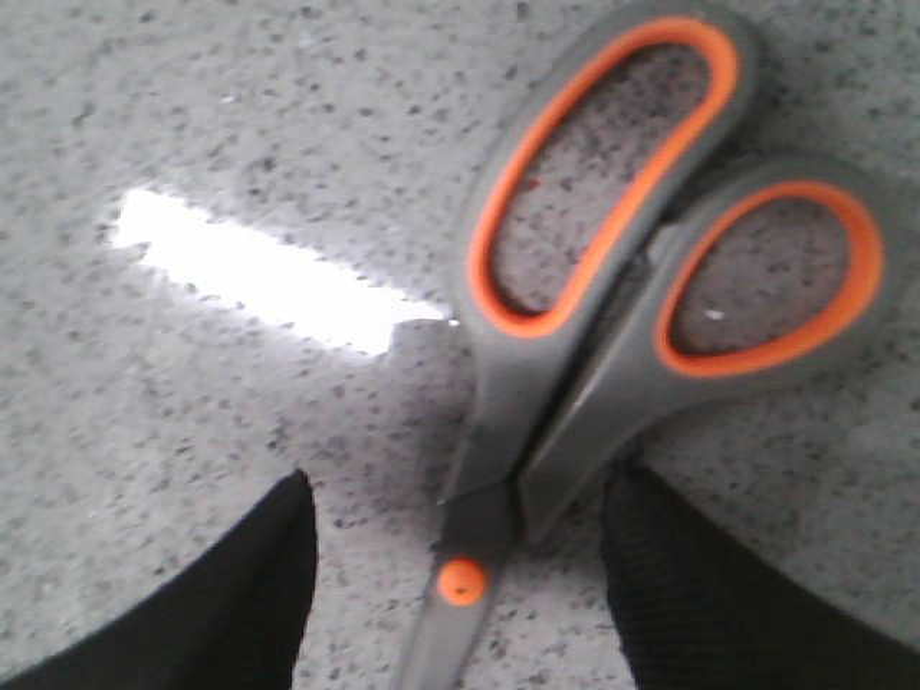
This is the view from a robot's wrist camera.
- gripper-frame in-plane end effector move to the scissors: 2.1 cm to the right, then 2.6 cm up
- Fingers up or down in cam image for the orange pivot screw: down
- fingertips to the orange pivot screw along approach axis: 2.0 cm
